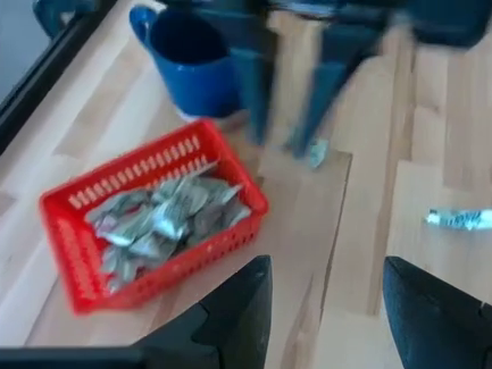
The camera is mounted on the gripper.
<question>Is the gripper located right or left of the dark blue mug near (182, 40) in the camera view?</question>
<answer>Right</answer>
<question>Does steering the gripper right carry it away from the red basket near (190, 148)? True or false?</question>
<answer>True</answer>
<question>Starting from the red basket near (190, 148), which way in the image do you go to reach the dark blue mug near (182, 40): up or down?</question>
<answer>Up</answer>
